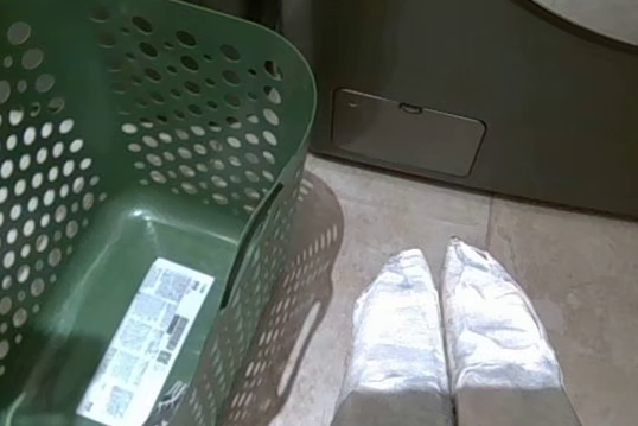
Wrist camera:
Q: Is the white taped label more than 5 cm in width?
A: Yes.
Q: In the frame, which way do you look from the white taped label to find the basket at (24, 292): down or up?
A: Up.
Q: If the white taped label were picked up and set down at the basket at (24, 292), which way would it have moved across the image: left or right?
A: Left.
